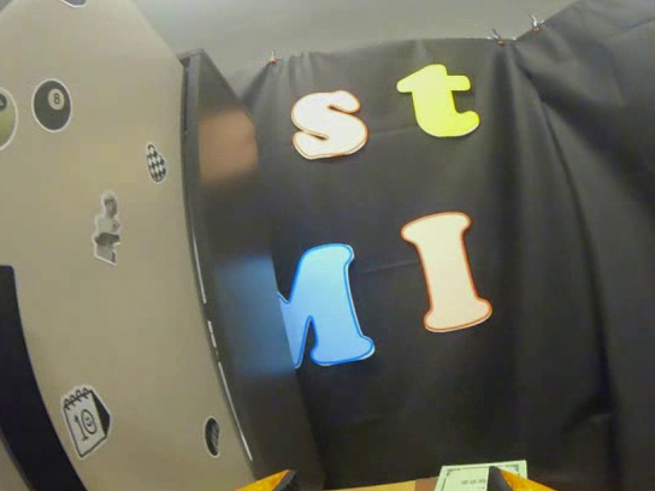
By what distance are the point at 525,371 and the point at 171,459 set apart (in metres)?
0.79

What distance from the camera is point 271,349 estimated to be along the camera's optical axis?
0.57 meters

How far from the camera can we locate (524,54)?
2.844ft

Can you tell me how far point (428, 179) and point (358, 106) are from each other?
29.5 centimetres

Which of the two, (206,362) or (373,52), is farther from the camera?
(373,52)

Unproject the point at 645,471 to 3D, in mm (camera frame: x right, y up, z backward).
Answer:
(628, -481, -431)

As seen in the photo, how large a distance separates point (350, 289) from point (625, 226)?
617 millimetres

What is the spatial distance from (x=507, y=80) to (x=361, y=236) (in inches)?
25.91

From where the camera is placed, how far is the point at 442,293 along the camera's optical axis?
83.3cm

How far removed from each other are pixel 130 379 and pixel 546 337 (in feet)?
2.68

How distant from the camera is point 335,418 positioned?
807mm

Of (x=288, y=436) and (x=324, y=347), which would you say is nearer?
(x=288, y=436)

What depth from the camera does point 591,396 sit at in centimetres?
63.2

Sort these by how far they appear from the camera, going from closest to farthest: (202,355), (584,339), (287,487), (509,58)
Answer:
1. (287,487)
2. (202,355)
3. (584,339)
4. (509,58)

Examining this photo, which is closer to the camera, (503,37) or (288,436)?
(288,436)

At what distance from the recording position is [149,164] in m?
0.34

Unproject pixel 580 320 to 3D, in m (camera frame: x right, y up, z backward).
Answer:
(0.543, -0.164, -0.680)

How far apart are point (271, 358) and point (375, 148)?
62.6cm

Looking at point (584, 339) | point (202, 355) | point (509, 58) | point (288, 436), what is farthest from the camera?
point (509, 58)

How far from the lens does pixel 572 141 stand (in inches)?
28.68

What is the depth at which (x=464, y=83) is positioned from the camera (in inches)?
36.72

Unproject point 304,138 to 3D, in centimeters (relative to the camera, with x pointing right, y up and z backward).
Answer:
(-6.6, 30.7, -93.8)

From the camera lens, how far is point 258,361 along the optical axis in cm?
49.1
